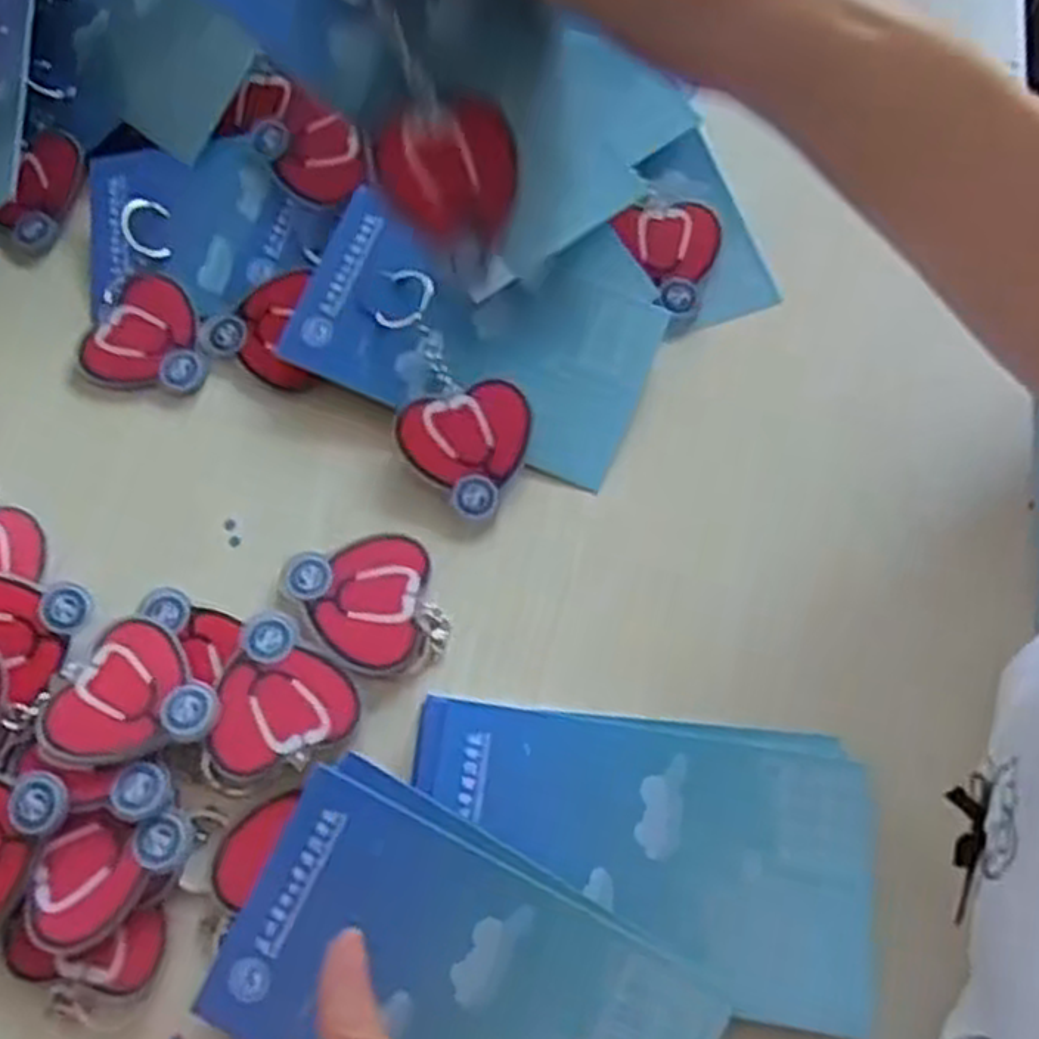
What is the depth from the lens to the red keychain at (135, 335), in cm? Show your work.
Edges: (77, 358), (208, 358)
Actual size across the line of sight ≈ 5.3 cm
Size in the image = 208 − 77 = 131 px
Focal length ≈ 1080 px
Distance from the camera = focal length × actual size / size in the image = 1080 × 5.3 / 131 = 43.7 cm
